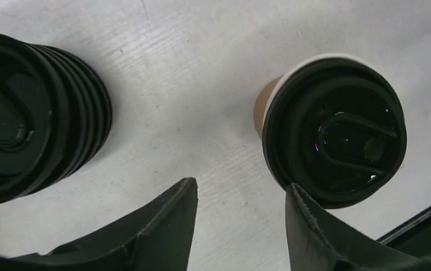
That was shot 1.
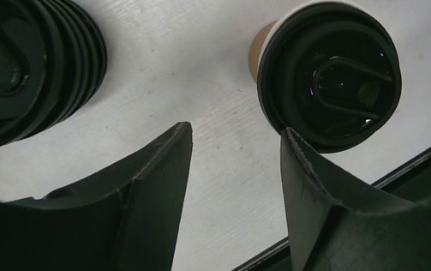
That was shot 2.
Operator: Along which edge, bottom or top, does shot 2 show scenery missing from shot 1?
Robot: bottom
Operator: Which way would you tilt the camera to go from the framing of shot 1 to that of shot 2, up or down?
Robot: down
